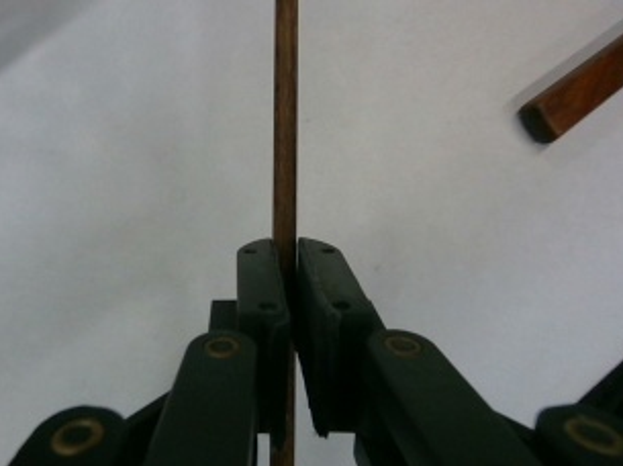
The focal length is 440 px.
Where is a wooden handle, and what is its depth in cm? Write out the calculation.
Pixel: (562, 105)
Opposite edges: (596, 55), (619, 86)
Apparent size = √((619 - 596)² + (86 - 55)²) = 39 px
Real size ≈ 1.4 cm
Distance = focal length × real size / apparent size = 440 × 1.4 / 39 = 15.8 cm
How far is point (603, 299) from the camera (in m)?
0.16
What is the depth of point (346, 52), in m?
0.15
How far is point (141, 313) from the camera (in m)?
0.14
